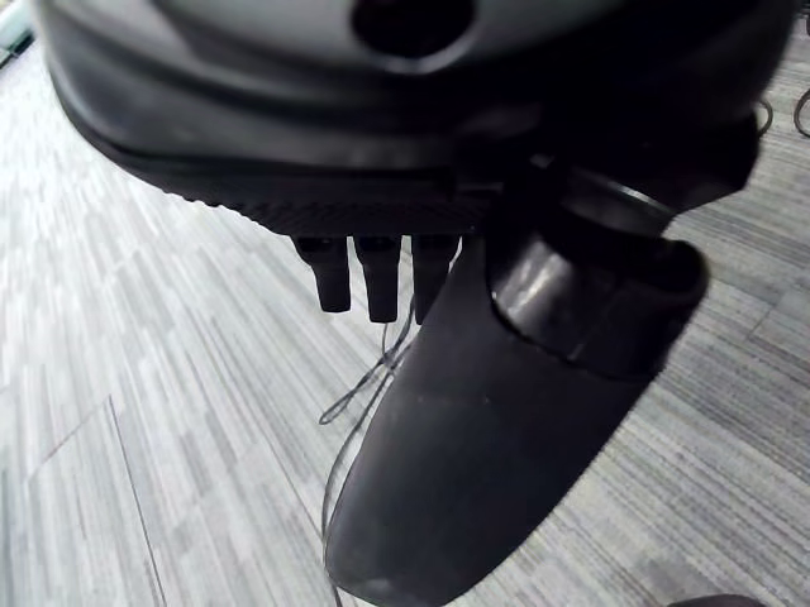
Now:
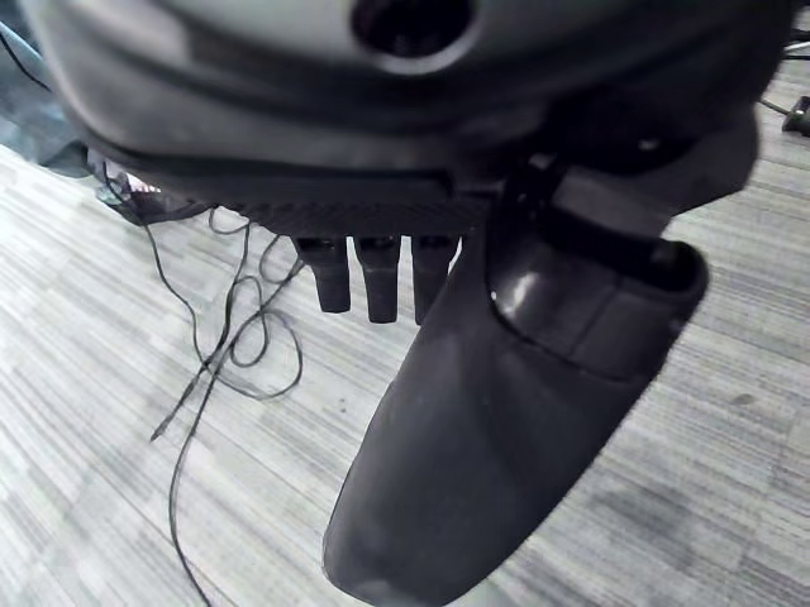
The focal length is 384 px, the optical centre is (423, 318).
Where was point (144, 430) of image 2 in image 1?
[314, 410]
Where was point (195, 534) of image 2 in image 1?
hidden
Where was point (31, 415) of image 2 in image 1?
[218, 363]
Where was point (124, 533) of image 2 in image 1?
[277, 507]
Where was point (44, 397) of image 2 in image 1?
[232, 350]
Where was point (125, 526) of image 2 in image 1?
[280, 500]
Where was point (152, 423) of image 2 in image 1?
[321, 404]
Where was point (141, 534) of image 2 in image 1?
[292, 514]
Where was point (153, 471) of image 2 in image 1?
[315, 453]
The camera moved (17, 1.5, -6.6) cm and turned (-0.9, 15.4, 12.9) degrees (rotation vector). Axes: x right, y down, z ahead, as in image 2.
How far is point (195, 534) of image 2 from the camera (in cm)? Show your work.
Same point in image 1: hidden, so can't triangulate
Depth by eye ≈ 62.8 cm
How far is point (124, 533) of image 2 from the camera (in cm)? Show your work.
Same point in image 1: (277, 507)
Lens distortion: small
With the camera's turn undone = (277, 507) rotated by (0.9, -15.4, -12.9) degrees = (200, 569)
Shift in x = 200 − 124 = 76 px
Pixels from centre = 200 − 423 = -223 px
Depth = (focal length × move right − pixels from centre × move ahead) / shift = (384 × 17 − (-223) × (-6.6)) / 76 = (6528 − 1471.8) / 76 = 5056.2 / 76 = 66.5 cm
